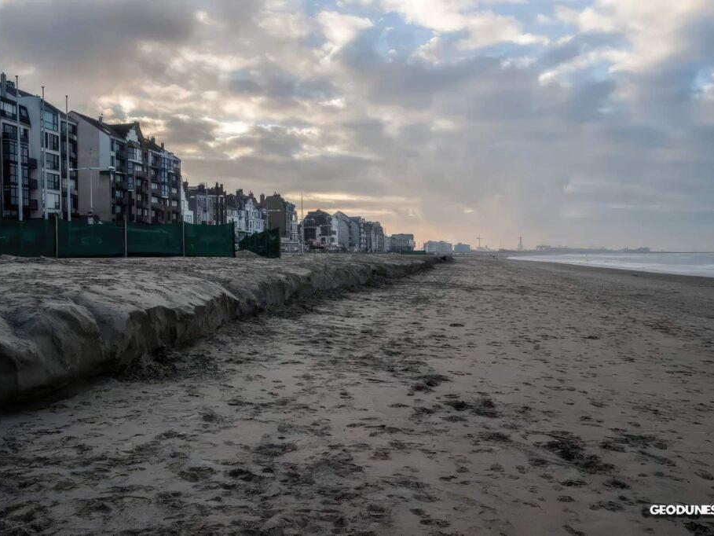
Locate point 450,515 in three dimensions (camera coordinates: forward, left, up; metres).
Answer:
(2.54, -0.48, -1.28)

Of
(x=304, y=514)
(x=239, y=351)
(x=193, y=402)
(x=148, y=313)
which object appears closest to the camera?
(x=304, y=514)

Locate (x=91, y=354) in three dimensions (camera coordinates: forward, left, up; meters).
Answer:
(4.40, 2.38, -0.78)

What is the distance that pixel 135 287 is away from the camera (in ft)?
19.5

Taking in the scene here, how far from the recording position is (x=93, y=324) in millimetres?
4479

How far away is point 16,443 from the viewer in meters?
3.22

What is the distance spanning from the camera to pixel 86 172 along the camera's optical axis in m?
72.3

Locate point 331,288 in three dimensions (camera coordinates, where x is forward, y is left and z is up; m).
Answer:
(14.28, 0.73, -0.61)

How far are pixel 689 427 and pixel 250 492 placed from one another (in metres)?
3.51

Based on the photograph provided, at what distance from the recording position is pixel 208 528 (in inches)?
91.9

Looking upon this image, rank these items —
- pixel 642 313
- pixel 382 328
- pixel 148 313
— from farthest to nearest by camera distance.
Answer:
pixel 642 313
pixel 382 328
pixel 148 313

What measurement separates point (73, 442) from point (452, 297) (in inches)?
486

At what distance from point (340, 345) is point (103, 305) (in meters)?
3.22

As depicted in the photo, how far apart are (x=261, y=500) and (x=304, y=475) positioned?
0.37 meters

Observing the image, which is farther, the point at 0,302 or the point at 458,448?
the point at 0,302

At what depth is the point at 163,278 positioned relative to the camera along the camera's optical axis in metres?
7.23

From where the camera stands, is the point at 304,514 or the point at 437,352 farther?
the point at 437,352

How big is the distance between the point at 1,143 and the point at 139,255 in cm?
5401

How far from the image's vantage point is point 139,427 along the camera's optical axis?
3.63 m

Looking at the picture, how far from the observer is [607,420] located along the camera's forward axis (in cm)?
411

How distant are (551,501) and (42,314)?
410cm

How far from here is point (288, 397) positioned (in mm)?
4496

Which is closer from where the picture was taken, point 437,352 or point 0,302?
point 0,302
